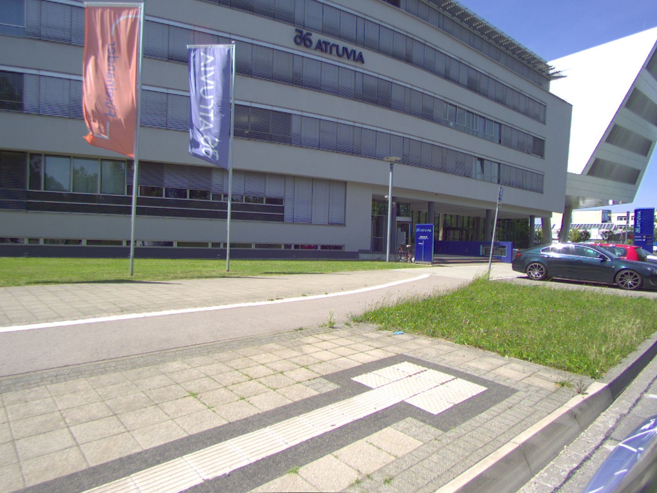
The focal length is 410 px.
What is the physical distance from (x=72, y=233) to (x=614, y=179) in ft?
204

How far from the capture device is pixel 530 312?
314 inches

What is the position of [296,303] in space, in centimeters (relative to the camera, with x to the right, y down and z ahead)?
(-60, 101, 750)

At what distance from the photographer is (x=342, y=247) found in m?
25.5

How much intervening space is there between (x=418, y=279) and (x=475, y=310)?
18.0 feet

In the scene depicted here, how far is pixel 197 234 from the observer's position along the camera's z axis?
69.0 ft

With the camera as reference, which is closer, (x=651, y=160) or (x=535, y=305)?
(x=535, y=305)

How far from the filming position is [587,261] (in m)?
14.8

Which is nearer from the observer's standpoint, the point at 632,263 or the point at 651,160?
the point at 632,263

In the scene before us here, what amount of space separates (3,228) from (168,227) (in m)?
7.14

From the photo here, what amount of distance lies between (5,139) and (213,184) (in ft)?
30.4

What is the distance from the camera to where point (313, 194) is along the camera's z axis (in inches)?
958

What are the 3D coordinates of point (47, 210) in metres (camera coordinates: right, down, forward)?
(-13.21, -1.62, 18.39)

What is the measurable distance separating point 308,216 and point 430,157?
34.9 ft

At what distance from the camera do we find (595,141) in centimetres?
4989

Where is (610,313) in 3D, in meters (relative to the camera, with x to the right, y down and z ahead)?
(5.14, 1.17, 7.81)

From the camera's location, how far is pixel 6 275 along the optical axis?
366 inches

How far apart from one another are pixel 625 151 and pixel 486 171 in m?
31.9

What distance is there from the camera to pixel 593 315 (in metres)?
7.09

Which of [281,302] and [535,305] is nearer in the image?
[281,302]

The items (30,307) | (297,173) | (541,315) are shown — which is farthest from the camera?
(297,173)

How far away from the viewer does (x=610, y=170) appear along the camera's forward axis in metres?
53.9

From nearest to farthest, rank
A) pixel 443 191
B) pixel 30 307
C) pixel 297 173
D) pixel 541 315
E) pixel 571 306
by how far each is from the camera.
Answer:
pixel 30 307
pixel 541 315
pixel 571 306
pixel 297 173
pixel 443 191
